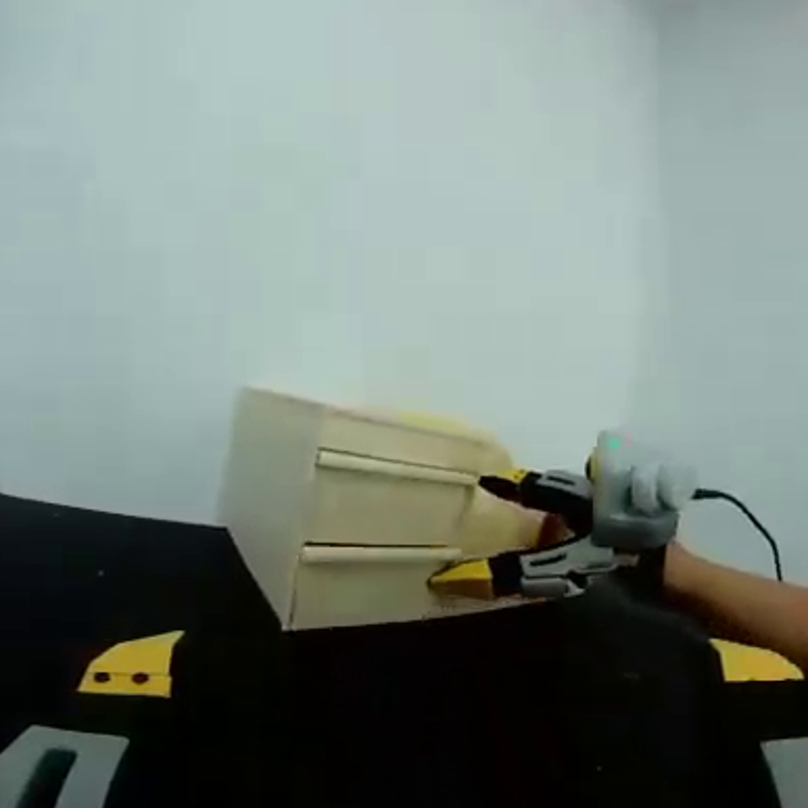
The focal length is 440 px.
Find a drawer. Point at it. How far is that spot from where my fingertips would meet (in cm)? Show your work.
Where the fingertips would meet: at (430, 617), depth ≈ 12.4 cm
Drawer: at (368, 500), depth ≈ 27.9 cm
Ahead = object depth - fingertip depth = 27.9 - 12.4 = 15.5 cm
Right of the fingertips ≈ -4.2 cm
Down from the fingertips ≈ -1.7 cm
Distance = √(ahead² + right² + down²) = √(15.5² + (-4.2)² + (-1.7)²) = 16.1 cm
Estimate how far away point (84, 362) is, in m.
0.306
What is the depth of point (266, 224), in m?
0.388
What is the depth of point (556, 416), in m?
0.715
